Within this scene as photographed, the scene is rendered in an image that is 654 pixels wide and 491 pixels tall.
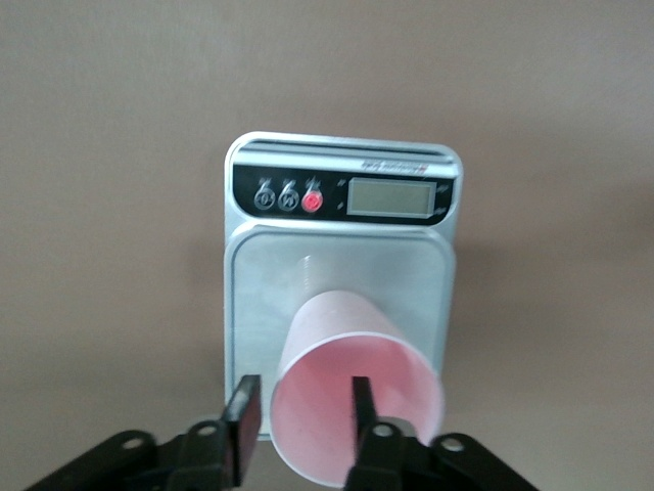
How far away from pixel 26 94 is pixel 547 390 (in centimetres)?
42.8

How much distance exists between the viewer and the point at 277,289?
0.246 metres

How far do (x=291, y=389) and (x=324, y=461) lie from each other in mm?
37

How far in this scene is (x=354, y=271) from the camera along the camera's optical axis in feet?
0.822

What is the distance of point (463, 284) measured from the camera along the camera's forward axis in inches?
11.61

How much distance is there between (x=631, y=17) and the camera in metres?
0.261

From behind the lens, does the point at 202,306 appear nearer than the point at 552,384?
Yes

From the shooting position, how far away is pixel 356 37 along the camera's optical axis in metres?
0.246

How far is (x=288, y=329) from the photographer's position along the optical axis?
0.252 meters

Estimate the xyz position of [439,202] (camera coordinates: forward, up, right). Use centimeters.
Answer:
(25.8, 3.1, 7.2)

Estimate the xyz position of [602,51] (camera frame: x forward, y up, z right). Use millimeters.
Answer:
(265, 133, 183)

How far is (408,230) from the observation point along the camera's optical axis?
25.7 centimetres

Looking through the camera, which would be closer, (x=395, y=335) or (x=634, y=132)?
(x=395, y=335)

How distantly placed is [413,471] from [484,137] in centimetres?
22.9

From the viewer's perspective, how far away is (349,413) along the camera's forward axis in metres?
0.207

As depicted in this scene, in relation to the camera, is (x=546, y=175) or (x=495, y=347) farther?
(x=495, y=347)

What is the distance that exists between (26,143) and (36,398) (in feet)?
0.583

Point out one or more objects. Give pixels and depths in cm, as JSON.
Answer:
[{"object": "pink cup", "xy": [322, 403], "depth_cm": 21.2}, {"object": "small silver scale", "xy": [341, 195], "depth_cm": 24.9}]
